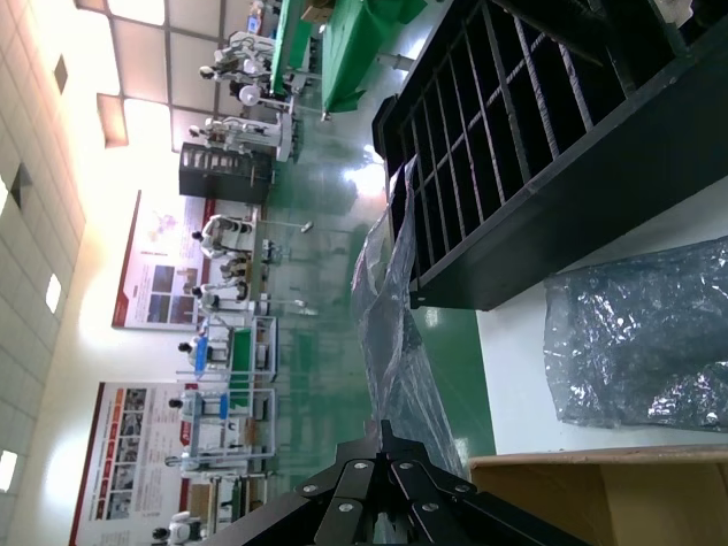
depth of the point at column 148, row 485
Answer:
about 6124 millimeters
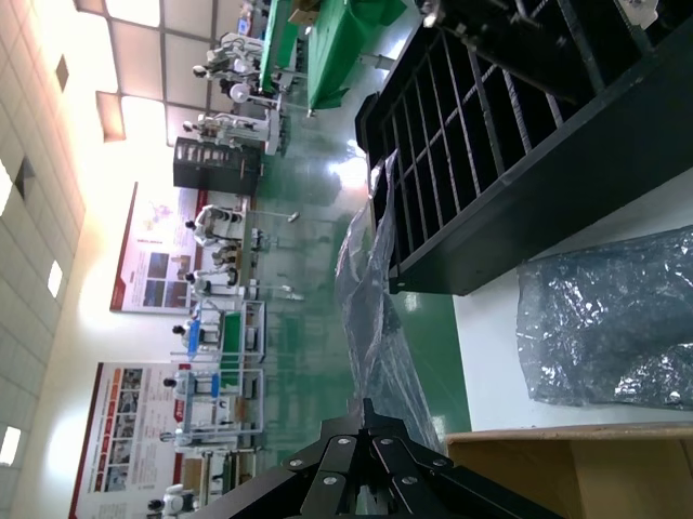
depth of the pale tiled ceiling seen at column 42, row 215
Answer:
about 5490 millimeters
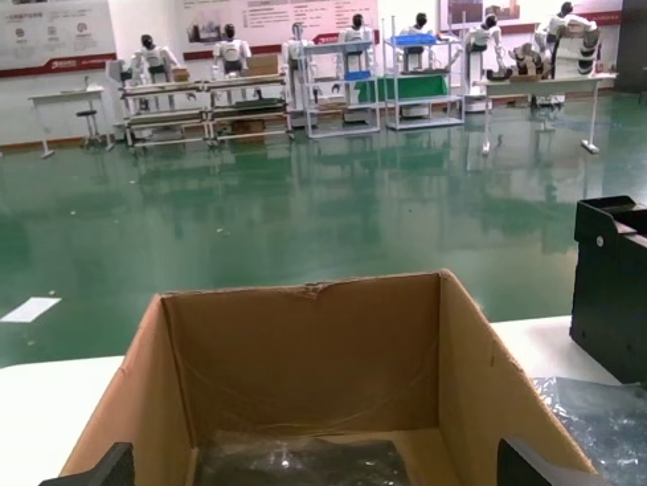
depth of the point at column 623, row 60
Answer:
about 6675 millimeters
